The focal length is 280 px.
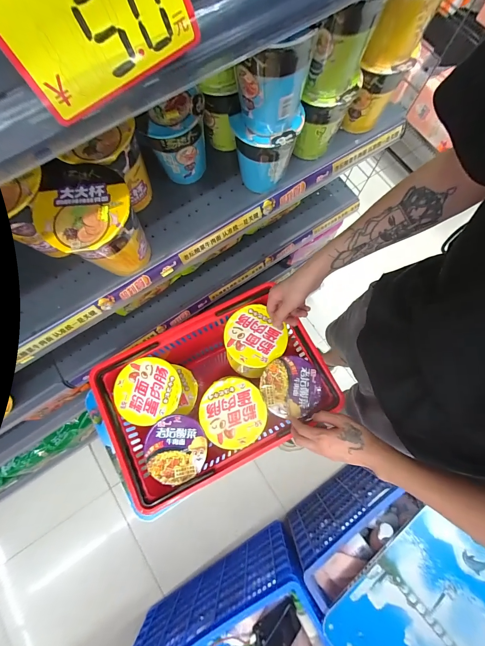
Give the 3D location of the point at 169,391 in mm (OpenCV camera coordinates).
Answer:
(-163, 153, 625)

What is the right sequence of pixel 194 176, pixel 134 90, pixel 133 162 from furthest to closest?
1. pixel 194 176
2. pixel 133 162
3. pixel 134 90

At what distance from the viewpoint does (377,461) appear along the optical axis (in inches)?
16.94

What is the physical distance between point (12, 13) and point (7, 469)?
123.1 centimetres

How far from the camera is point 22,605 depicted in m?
1.032

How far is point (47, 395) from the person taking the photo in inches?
26.08

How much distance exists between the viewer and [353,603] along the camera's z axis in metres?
0.769

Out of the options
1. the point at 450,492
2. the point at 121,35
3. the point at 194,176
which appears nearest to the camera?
the point at 121,35

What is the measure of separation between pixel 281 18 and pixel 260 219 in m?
0.283

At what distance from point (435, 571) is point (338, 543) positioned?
0.853 feet

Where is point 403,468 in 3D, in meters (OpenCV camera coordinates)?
(0.231, 0.209, 0.402)

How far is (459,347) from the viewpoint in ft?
0.953

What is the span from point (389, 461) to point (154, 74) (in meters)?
0.533

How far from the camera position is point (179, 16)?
204mm

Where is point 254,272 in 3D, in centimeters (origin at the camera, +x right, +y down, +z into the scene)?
(3.1, -13.5, 74.4)

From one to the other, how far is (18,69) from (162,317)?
0.557 meters

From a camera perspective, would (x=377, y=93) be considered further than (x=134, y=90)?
Yes

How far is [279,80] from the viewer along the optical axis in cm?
31.1

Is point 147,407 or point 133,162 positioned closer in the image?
point 133,162

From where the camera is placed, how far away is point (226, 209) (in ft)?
1.650

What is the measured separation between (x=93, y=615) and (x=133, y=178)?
1.546m

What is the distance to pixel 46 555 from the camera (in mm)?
1153

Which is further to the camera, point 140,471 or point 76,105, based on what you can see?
point 140,471
